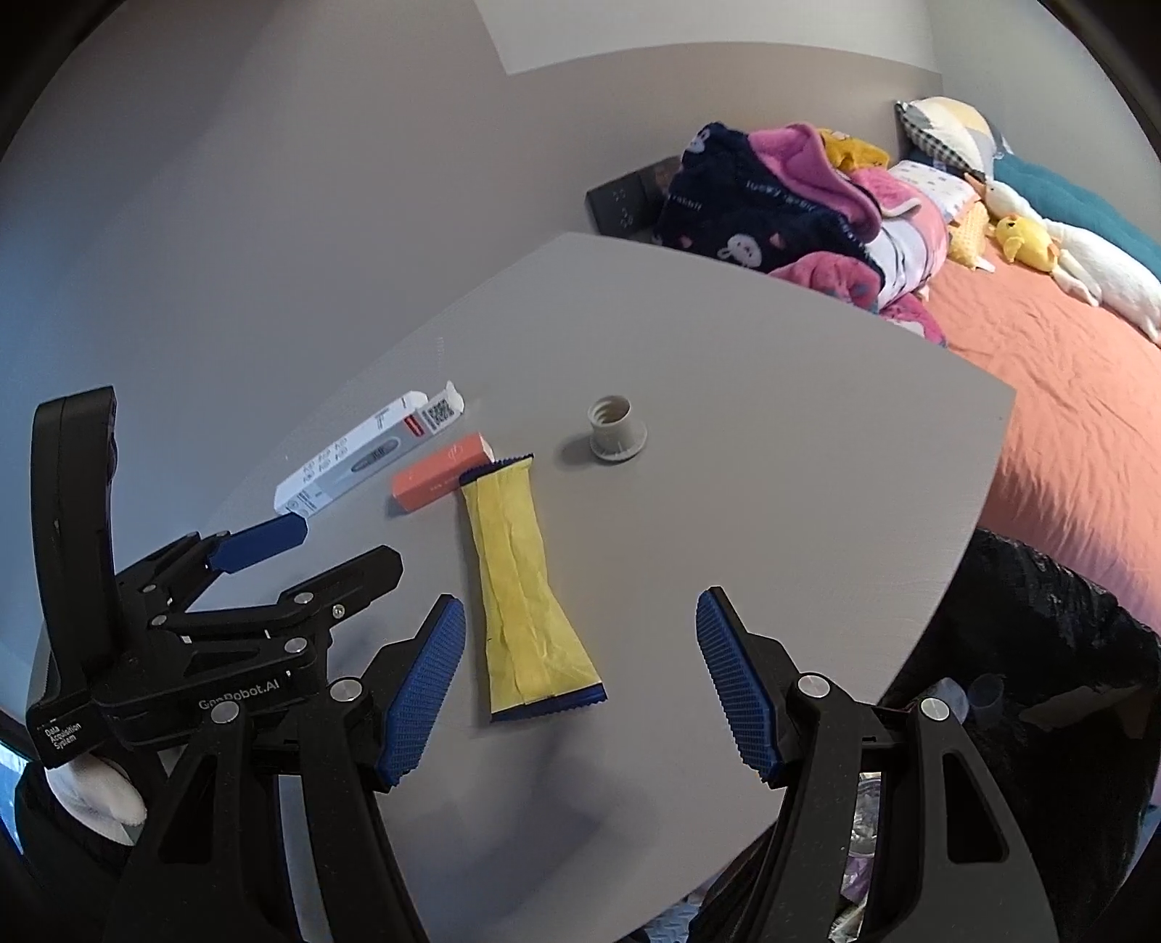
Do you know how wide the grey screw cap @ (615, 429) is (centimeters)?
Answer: My estimate is 2.9 cm.
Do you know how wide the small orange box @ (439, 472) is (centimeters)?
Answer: My estimate is 2.7 cm.
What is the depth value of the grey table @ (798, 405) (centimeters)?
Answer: 23.3 cm, roughly.
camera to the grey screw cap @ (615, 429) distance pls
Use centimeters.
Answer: The depth is 23.1 cm.
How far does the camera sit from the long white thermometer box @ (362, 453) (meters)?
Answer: The camera is 0.294 m from the long white thermometer box @ (362, 453).
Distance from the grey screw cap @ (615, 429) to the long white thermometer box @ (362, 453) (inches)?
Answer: Just about 7.4 in.
